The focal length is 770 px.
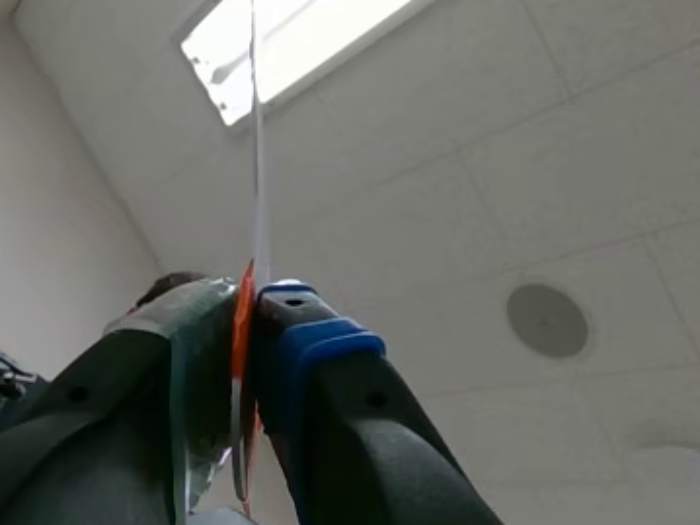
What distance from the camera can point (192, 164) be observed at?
2267 millimetres

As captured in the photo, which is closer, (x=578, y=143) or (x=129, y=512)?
(x=129, y=512)

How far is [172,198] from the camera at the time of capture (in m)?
2.42

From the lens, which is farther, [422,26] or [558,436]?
[558,436]

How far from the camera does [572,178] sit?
57.95 inches

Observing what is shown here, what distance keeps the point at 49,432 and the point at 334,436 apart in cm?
3.2

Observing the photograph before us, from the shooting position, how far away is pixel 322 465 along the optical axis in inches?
3.79

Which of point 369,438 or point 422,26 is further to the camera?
point 422,26

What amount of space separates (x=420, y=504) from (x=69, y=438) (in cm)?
3.7

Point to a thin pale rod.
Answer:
(256, 137)

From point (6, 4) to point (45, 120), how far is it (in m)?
0.38

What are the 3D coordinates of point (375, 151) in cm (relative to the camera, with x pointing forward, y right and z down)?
(176.4, 5.6, -25.4)

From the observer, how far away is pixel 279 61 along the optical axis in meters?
1.81

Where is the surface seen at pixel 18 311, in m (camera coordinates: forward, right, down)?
(2.413, -1.071, 0.157)

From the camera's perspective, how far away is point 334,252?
79.98 inches

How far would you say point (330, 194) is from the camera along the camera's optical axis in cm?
193.5

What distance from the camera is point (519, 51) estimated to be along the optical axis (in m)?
1.42

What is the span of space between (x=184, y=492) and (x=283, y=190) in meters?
1.96
